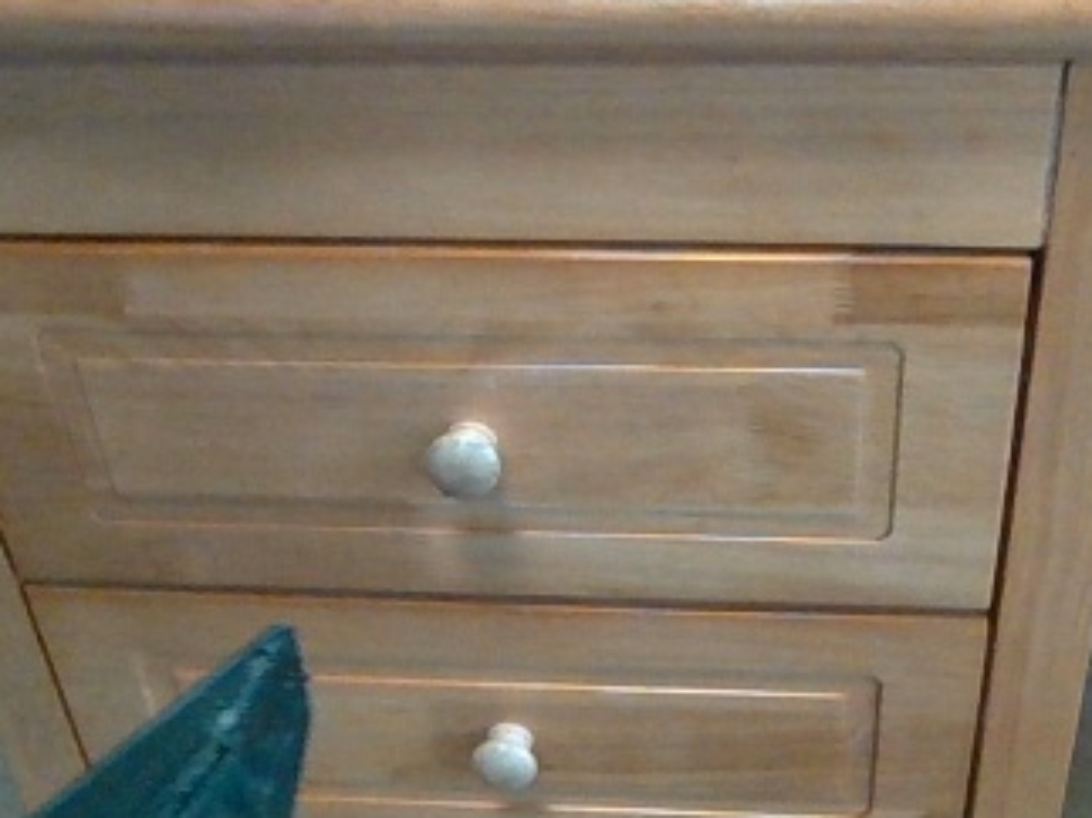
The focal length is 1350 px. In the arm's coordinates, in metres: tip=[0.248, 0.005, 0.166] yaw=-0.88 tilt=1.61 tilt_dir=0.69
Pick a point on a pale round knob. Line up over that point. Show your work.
Pale round knob: pixel (508, 765)
Spot straight below the gripper: below the picture
Offset right in the picture ≈ -0.094 m
Offset up in the picture ≈ 0.306 m
Picture right, in the arm's axes = (cos(yaw), sin(yaw)) = (cos(-0.88), sin(-0.88)) = (0.637, -0.771)
Picture up, in the arm's axes = (-sin(yaw), cos(yaw)) = (0.771, 0.637)
Move = offset right × picture right + offset up × picture up = -0.094 × (0.637, -0.771) + 0.306 × (0.771, 0.637) = (0.176, 0.267) m
Goal = tip + move = (0.248, 0.005) + (0.176, 0.267) = (0.424, 0.272) m
Distance to move = √(0.176² + 0.267²) = 0.320 m
Lined up already (within 0.02 m)? 0.320 ≥ 0.02, so no
